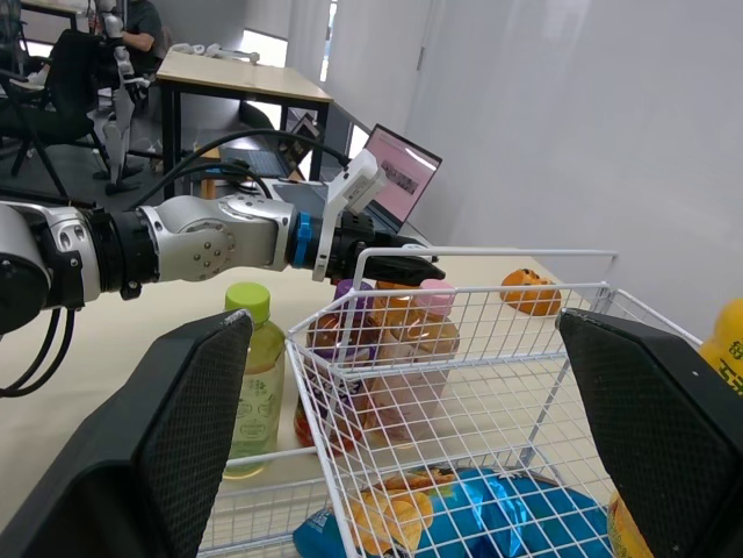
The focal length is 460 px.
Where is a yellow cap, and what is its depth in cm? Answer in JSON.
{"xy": [251, 297], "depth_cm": 30.7}
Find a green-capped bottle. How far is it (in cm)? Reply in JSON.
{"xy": [259, 407], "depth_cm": 32.9}
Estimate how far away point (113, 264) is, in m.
0.318
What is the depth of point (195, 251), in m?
0.351
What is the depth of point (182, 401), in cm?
6.6
